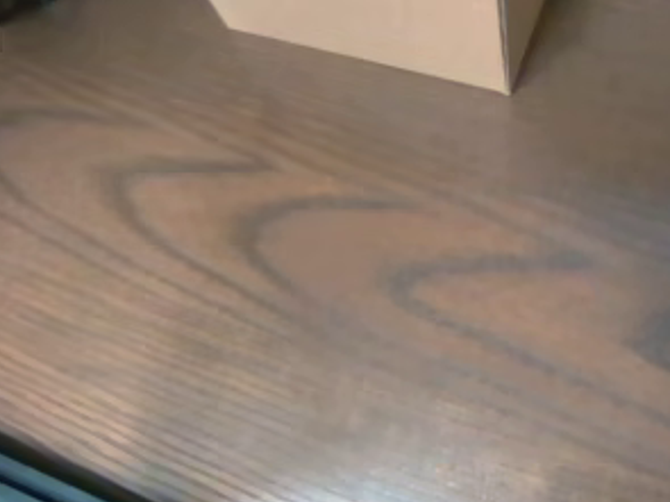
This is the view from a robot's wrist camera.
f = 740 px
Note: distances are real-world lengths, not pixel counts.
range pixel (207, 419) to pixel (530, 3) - 29.4 cm
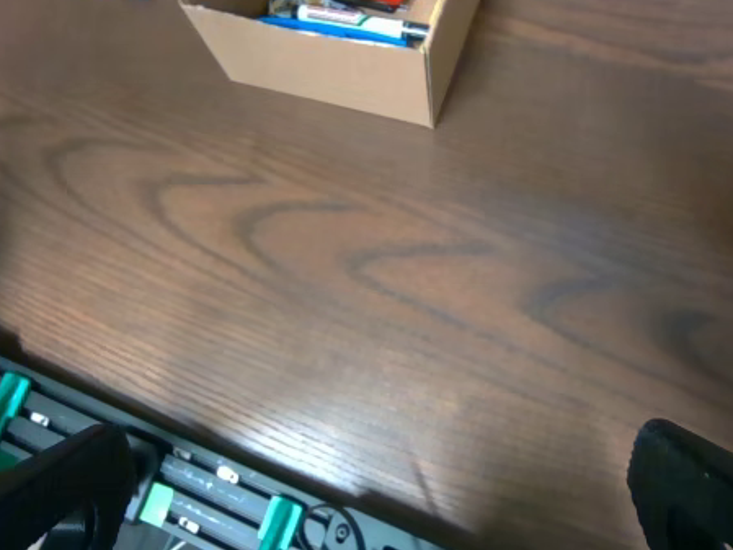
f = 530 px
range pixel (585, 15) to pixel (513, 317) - 26.7 cm
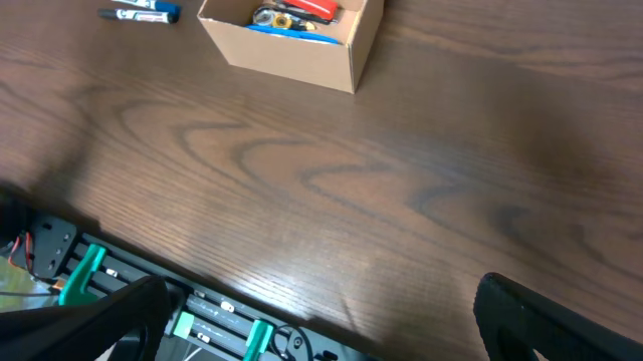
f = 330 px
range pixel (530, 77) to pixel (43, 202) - 67.7 cm
